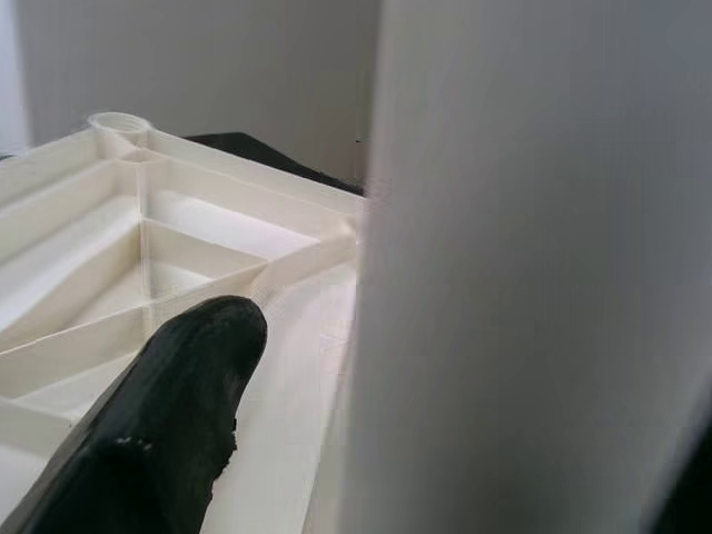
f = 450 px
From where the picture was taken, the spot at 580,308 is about 77 millimetres away.
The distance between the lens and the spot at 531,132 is 79 millimetres.
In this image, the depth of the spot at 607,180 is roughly 71 millimetres.
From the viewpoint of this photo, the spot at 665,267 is 73 millimetres away.
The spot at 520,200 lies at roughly 82 millimetres from the camera.
